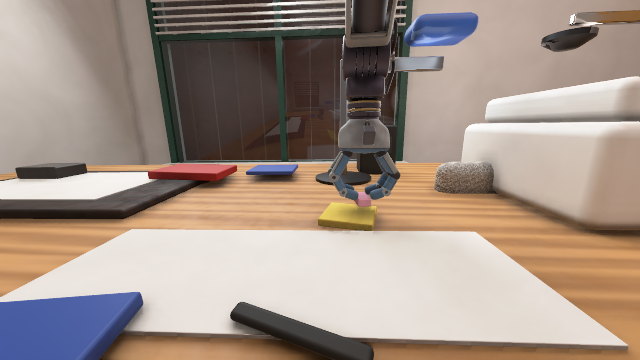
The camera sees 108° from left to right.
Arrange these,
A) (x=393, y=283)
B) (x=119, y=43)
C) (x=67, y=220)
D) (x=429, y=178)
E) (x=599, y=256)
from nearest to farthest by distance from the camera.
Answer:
(x=393, y=283)
(x=599, y=256)
(x=67, y=220)
(x=429, y=178)
(x=119, y=43)

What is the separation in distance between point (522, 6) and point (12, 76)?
3.26 meters

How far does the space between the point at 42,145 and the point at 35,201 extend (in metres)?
1.33

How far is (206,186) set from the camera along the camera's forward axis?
0.74m

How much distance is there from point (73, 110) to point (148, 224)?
1795 mm

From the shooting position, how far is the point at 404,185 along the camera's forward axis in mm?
716

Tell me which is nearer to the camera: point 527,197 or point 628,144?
point 628,144

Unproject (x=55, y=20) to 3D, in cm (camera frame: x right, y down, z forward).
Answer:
(-164.3, -99.1, 146.1)

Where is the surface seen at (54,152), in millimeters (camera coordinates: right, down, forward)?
(-1640, -170, 1453)

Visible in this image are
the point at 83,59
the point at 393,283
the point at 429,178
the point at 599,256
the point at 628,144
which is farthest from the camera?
the point at 83,59

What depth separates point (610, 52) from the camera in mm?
1772

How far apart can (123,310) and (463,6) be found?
2.43 m

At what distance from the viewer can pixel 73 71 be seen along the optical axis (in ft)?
5.12

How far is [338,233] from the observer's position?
39.4 cm

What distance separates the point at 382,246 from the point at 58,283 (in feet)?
1.34

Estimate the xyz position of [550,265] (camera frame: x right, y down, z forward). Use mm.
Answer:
(299, 111, 305)

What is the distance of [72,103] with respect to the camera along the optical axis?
155.5cm

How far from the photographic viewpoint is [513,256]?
327 mm

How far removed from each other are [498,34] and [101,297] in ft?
8.25

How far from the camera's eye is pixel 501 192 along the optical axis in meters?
0.59

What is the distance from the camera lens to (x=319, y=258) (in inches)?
12.62

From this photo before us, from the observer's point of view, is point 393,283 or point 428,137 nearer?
point 393,283
